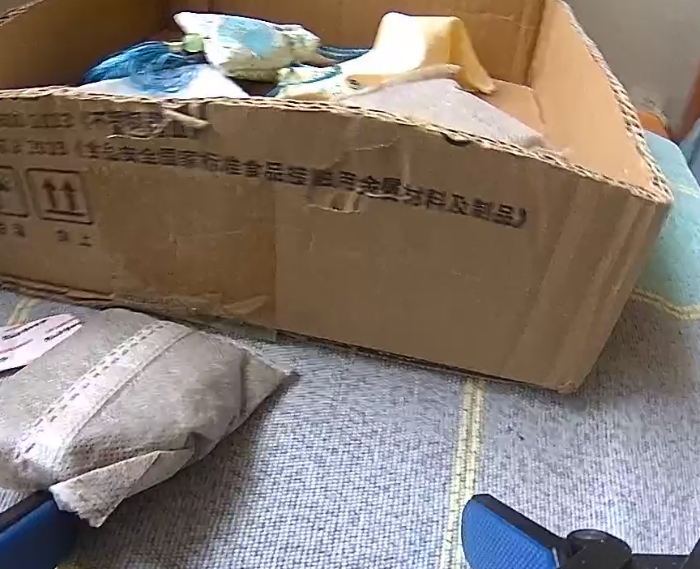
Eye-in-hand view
Which has the larger depth value, the point at (330, 459) or the point at (574, 41)?
the point at (574, 41)
Which has the larger depth value, the point at (605, 444) or the point at (416, 147)?
the point at (605, 444)
Which has the larger depth value, the point at (542, 280) or the point at (526, 374)?
the point at (526, 374)
Work out how far the point at (624, 478) is from the camera's viewpoint. (Unit: mm)
166 mm
